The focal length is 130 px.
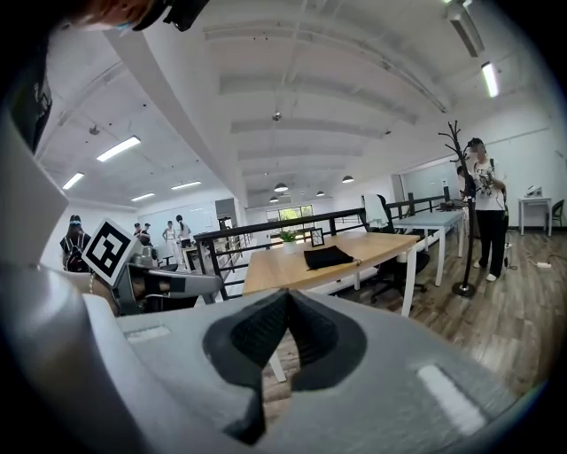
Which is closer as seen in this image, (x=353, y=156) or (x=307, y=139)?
(x=307, y=139)

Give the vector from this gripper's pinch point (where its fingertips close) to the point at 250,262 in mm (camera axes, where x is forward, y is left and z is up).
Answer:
(856, 272, -246)

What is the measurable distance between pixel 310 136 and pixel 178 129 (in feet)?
13.348

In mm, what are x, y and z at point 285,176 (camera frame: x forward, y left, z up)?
(6646, 86, 2321)

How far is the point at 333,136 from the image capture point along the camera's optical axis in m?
4.108

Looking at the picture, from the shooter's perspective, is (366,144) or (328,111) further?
(366,144)

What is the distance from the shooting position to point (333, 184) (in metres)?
7.631

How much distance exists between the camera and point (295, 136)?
3.941 meters

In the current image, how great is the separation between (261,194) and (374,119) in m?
6.215

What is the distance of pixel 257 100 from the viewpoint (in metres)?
2.312

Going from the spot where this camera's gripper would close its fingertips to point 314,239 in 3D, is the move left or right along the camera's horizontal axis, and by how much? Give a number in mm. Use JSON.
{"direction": "right", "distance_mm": 240}

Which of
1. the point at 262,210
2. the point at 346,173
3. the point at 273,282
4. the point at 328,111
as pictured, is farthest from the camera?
the point at 262,210

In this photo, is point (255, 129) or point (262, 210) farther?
point (262, 210)

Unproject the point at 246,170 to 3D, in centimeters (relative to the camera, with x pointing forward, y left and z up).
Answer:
(542.6, 175.1, 222.1)

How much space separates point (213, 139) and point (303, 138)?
3.283 meters

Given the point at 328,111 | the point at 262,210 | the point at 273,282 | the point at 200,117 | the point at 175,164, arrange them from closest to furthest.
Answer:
the point at 273,282
the point at 200,117
the point at 328,111
the point at 175,164
the point at 262,210

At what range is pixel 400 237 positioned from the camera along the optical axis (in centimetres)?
85.5

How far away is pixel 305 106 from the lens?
2.738 meters

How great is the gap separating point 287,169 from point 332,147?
2189mm

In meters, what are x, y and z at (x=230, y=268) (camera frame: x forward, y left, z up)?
(1.350, 0.615, -0.500)

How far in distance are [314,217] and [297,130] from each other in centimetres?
352.9

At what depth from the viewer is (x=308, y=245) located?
1.224 metres

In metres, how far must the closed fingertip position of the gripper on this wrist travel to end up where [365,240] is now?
1.087

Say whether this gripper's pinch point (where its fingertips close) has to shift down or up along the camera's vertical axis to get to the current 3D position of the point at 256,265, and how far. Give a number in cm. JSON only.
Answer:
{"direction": "down", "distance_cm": 23.5}

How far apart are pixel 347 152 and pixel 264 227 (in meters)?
5.666

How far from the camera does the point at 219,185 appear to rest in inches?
195.52

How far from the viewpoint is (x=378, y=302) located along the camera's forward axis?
1.119 m
